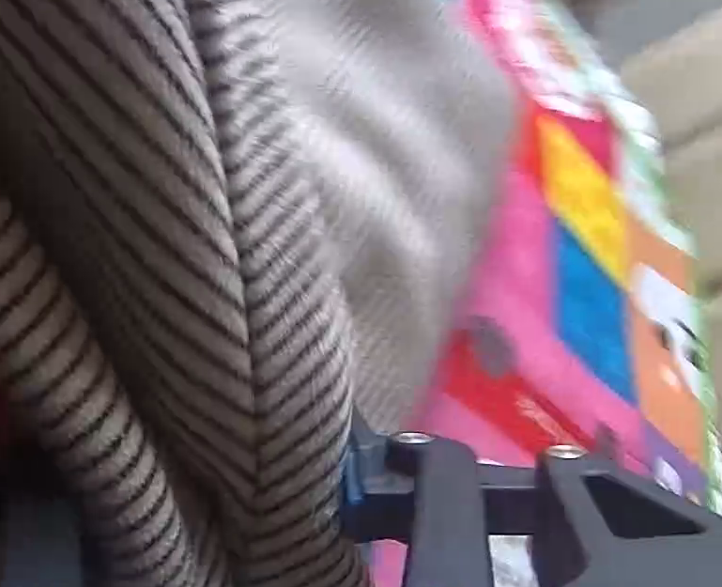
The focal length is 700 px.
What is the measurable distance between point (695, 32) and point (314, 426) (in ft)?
3.02

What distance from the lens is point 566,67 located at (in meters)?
0.57

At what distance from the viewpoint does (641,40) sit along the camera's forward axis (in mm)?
1373

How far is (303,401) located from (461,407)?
0.20 m

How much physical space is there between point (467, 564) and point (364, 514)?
3.1 centimetres

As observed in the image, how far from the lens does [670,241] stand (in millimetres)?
591

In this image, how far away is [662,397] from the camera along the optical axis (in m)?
0.47

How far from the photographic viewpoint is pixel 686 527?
0.08 m

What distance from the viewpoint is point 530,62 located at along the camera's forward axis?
0.52 m

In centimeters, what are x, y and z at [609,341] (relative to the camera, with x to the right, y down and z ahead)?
(16.1, 3.2, 43.4)

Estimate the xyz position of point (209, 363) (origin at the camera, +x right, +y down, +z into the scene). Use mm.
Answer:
(-18, 9, 85)

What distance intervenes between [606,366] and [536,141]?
0.16m

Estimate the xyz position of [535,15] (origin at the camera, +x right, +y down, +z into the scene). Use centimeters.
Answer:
(16.1, -23.9, 57.4)

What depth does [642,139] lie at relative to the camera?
0.77 meters

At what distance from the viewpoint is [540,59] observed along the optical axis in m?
0.54

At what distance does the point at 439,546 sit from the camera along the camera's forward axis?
0.241ft
